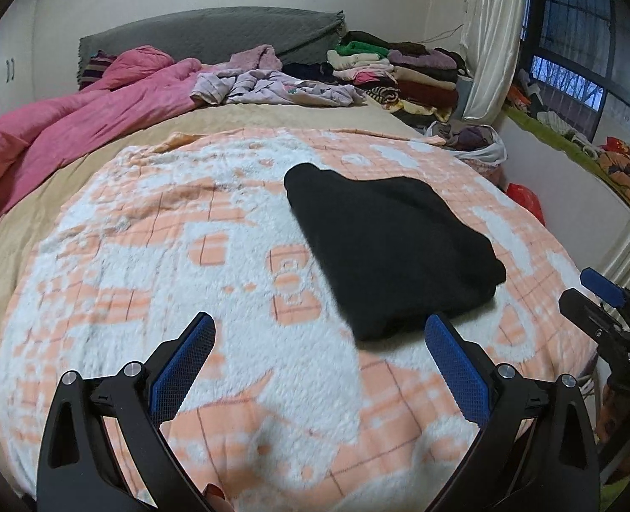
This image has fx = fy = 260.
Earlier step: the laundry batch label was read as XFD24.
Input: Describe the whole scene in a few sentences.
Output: A bed is covered with a fuzzy orange and white blanket, and a folded black cloth item lies on it between two gripper jaws with blue pads. Behind it are a pink cover, some loose clothing and stacks of folded clothes near a grey headboard. A window with a white curtain is on the right, with more items piled on its sill.
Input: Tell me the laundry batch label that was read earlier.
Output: The laundry batch label was XFD24.
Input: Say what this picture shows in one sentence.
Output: A gripper with blue-padded jaws is held over a bed where a dark piece of folded cloth lies on a patterned blanket, with piles of clothes behind.
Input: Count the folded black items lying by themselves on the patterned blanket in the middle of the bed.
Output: Just one.
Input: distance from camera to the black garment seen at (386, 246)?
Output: 22.9 cm
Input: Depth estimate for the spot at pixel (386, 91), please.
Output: 137.1 cm
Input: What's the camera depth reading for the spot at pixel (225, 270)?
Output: 26.4 cm
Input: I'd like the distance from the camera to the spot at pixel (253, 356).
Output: 19.9 cm
